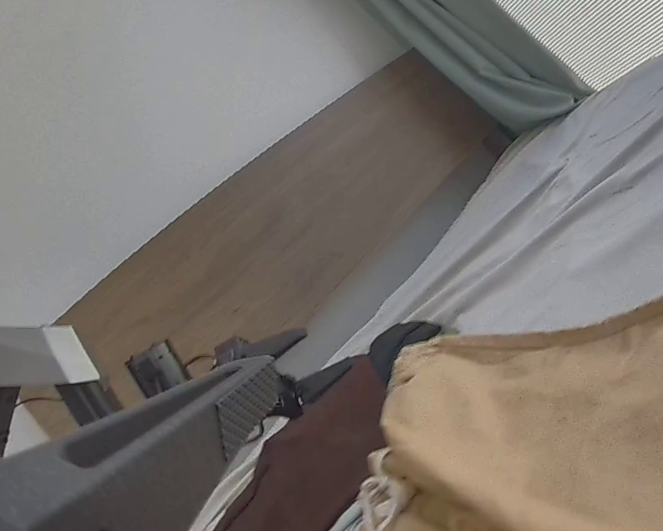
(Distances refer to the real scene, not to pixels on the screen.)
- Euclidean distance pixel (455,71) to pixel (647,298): 104 cm
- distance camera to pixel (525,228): 66 cm
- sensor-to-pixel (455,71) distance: 115 cm
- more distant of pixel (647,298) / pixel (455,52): pixel (455,52)
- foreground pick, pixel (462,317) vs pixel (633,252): pixel (633,252)
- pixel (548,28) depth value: 99 cm
